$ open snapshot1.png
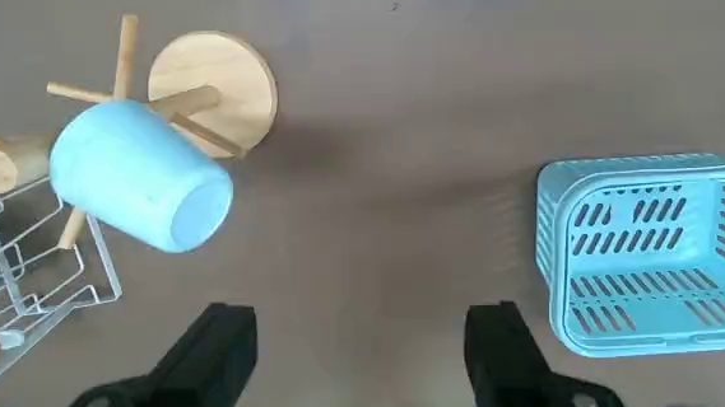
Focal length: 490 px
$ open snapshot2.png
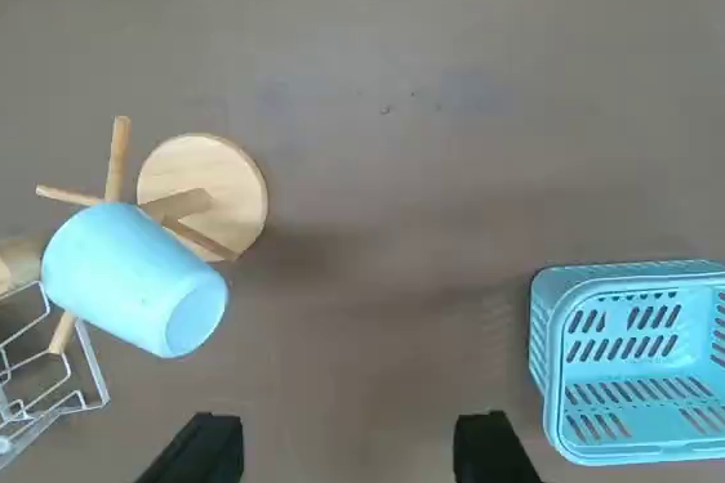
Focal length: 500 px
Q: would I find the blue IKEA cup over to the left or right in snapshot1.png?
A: left
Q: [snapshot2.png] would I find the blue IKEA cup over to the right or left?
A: left
